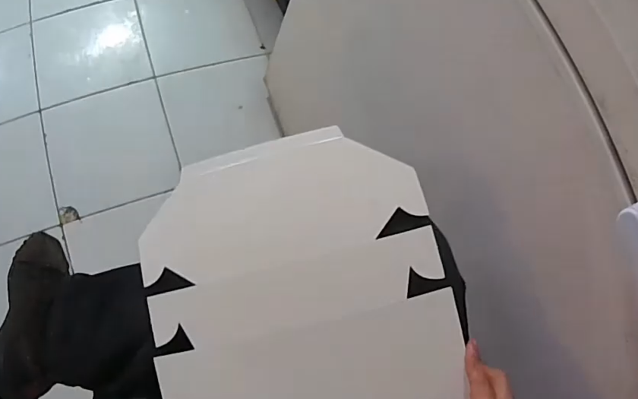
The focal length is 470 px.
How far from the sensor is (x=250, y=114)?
111.8cm

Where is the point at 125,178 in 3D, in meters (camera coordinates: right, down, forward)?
(-0.420, -0.051, 0.959)

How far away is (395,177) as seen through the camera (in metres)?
0.44

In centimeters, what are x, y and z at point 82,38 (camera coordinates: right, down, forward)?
(-60.2, -42.7, 104.3)

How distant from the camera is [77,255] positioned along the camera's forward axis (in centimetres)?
90.2

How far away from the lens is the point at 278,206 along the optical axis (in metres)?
0.44

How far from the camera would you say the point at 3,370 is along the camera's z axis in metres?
0.40

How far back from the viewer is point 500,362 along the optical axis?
0.52m

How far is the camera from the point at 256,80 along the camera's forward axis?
3.720ft

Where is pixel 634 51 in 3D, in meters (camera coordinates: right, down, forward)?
(0.266, -0.131, 0.314)

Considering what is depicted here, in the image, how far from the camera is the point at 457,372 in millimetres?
391

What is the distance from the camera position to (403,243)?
41.8 centimetres
